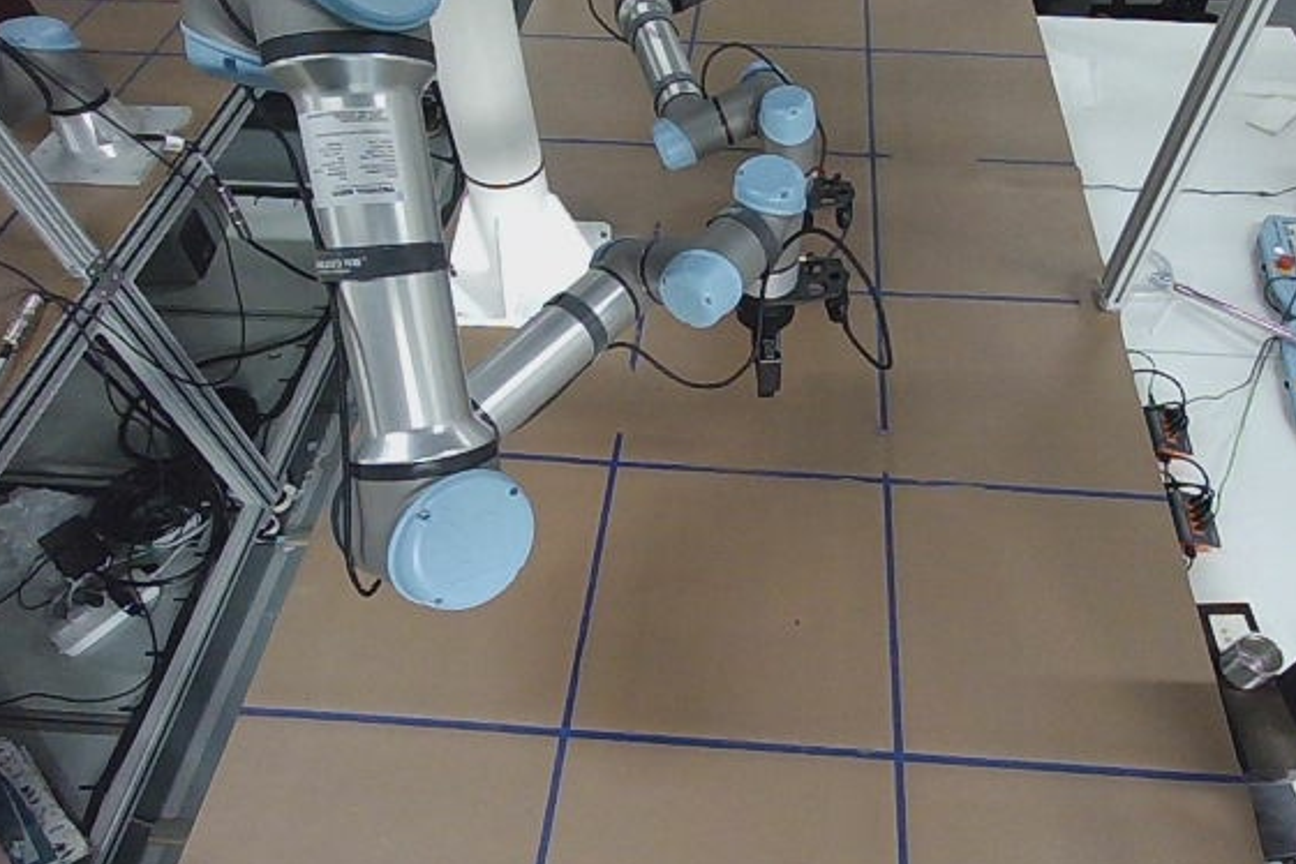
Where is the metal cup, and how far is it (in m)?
(1246, 661), 1.086 m
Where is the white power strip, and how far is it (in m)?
(82, 631), 1.871 m
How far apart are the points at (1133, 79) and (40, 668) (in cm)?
283.9
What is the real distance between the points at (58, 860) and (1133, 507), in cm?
193.7
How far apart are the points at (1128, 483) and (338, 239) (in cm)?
107.4
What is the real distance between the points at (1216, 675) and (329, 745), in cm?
109.4
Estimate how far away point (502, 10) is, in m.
1.100
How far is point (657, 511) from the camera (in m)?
1.205
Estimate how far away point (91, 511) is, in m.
2.029
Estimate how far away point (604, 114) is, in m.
1.774
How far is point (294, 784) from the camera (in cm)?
98.9
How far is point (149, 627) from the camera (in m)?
1.887
